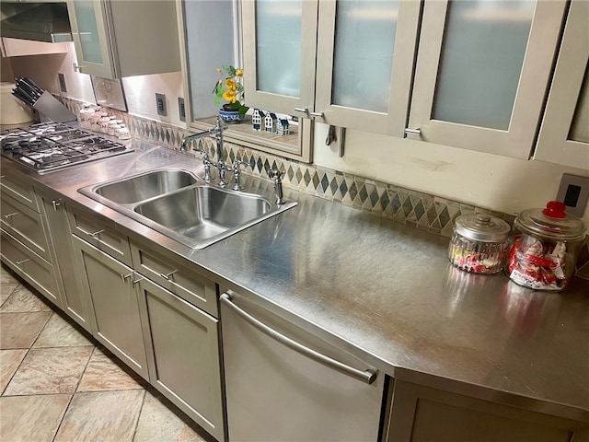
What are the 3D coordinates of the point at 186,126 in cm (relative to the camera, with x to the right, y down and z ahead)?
(-56, -49, 228)

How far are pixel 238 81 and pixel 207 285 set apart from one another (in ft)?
3.93

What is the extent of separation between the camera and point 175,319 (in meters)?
1.61

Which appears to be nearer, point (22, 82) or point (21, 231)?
point (21, 231)

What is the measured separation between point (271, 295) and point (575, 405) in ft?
2.38

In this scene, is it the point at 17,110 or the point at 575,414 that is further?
the point at 17,110

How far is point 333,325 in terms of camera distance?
1.09 meters

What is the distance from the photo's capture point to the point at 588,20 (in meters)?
0.84

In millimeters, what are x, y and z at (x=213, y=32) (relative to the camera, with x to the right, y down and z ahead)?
(-396, -927, 2170)

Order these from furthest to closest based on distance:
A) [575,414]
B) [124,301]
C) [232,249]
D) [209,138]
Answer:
[209,138]
[124,301]
[232,249]
[575,414]

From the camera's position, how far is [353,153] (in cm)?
168

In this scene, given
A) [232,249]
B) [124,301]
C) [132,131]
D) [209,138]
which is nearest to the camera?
[232,249]

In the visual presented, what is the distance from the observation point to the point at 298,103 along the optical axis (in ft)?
4.49

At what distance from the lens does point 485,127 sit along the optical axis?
1.04 meters

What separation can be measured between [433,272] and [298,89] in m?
0.70

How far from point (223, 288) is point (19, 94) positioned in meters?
2.46

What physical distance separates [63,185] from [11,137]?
3.14ft

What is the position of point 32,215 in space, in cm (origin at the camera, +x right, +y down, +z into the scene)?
(-134, -3, 225)

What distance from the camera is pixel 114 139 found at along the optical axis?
261cm

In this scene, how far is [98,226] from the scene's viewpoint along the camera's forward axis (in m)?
1.78

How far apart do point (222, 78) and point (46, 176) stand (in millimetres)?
964

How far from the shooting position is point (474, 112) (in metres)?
1.05

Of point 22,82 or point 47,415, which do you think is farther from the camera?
point 22,82
